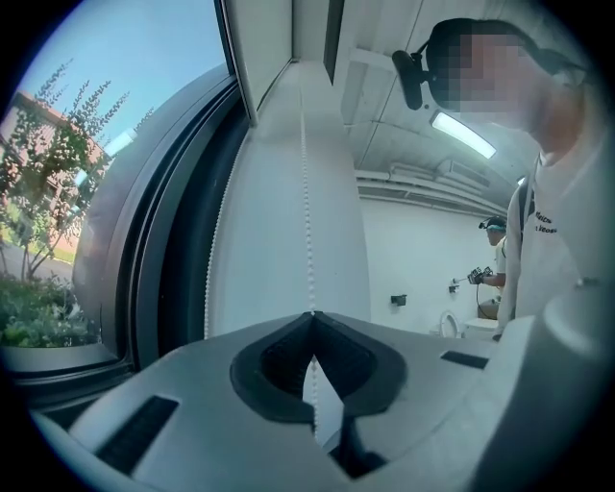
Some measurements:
Measured from the camera, pixel (441, 288) is one hundred sixty-one centimetres away.
Measured from the camera, pixel (212, 311) is seventeen centimetres away.
Measured from the camera, pixel (305, 270) is nineteen centimetres away.
Measured from the camera, pixel (337, 131) is twenty-seven centimetres away.
